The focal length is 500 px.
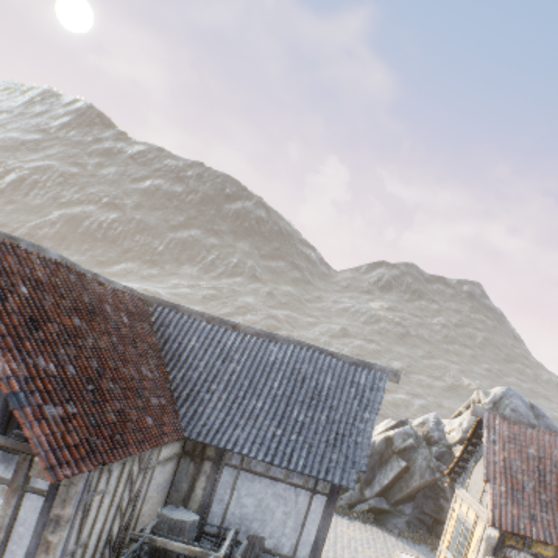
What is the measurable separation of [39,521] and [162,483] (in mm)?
4541

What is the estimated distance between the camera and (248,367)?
13733 mm

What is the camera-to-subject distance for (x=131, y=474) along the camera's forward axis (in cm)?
968

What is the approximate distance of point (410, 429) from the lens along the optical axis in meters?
22.2

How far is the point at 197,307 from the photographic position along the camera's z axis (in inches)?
3073

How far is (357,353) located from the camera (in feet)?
252

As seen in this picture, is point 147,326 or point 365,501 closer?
point 147,326

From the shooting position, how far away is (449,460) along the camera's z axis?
67.3ft

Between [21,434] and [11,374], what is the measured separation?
1013 mm

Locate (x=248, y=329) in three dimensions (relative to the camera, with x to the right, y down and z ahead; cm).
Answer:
(-79, 159, 1475)

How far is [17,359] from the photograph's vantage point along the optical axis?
7.62 meters

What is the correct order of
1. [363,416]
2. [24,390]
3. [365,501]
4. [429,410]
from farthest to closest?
1. [429,410]
2. [365,501]
3. [363,416]
4. [24,390]

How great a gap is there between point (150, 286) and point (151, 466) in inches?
2999

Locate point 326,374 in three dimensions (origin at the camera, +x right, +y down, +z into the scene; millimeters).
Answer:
(1383, 2774, 13752)

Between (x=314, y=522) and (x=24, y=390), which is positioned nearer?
(x=24, y=390)

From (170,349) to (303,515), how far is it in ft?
18.6

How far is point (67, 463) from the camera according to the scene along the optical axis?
7192mm

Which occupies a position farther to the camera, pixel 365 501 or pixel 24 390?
pixel 365 501

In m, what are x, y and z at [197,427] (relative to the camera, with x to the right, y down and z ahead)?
(-1.92, 3.71, 12.18)

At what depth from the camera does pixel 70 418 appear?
7.91m

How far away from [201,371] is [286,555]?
523 centimetres

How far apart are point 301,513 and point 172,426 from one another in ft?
13.0

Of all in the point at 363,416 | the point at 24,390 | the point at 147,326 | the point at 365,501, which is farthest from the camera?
the point at 365,501
